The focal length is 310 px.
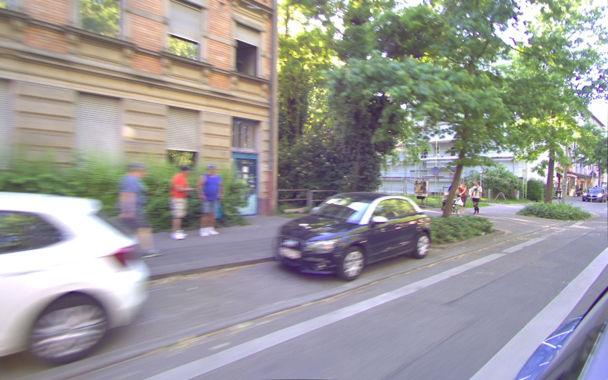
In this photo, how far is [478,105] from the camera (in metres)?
8.27

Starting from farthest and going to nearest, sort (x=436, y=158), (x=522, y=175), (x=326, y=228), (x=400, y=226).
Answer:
(x=436, y=158)
(x=522, y=175)
(x=400, y=226)
(x=326, y=228)

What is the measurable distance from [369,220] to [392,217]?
751 mm

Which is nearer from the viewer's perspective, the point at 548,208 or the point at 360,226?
the point at 360,226

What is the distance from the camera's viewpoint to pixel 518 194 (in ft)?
99.4

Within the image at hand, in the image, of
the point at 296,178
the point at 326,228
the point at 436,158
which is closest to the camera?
the point at 326,228

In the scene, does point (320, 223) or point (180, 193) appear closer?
point (320, 223)

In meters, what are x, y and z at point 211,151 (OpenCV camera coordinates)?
(-3.01, -1.15, 10.67)

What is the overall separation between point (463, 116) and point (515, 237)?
447 cm

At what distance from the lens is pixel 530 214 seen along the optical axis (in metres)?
16.6

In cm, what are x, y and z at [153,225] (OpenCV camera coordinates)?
(-379, 98, 814)

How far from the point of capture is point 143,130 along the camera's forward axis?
9298mm

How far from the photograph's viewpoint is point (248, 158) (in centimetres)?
1200

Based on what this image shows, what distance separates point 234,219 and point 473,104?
7.38 metres

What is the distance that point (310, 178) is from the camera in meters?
15.3

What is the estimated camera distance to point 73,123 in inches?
324

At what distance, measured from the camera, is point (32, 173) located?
6737mm

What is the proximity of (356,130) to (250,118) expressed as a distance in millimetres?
5601

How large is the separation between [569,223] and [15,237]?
18.6 metres

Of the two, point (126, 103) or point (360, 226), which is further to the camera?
point (126, 103)

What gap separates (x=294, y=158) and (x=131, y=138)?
9.05m

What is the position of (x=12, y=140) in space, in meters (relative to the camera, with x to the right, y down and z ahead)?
(-7.01, -1.07, 7.67)

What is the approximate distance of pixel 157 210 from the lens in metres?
8.25
